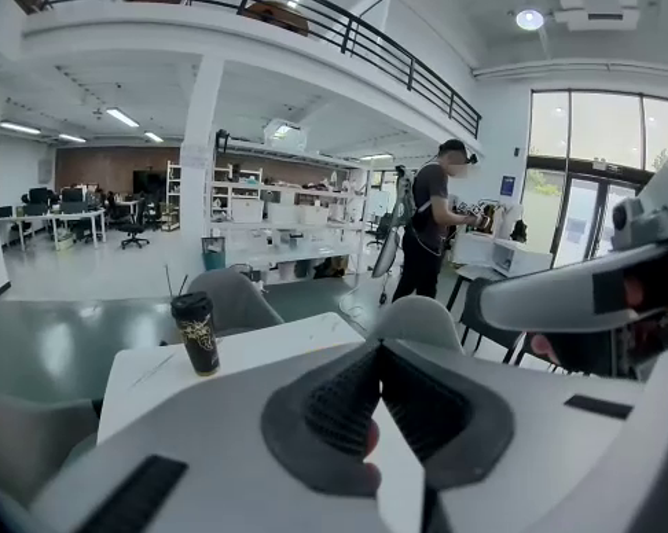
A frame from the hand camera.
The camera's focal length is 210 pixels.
Operator: What's the z-distance of point <380, 100> from the camera (m)?
Robot: 2.10
Operator: Work out how far point <502, 69> is from the camera's viewpoint. I need it in m.
Robot: 2.29
Operator: Point <278, 147> vs the dark lidded cup: is the first one nearer the camera?
Robot: No.
